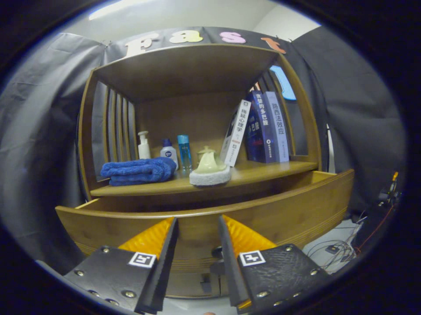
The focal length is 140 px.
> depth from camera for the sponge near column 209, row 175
23.1 cm
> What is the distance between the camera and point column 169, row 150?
52.5 cm
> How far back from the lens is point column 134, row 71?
31.7 cm
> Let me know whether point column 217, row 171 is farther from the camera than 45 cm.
no
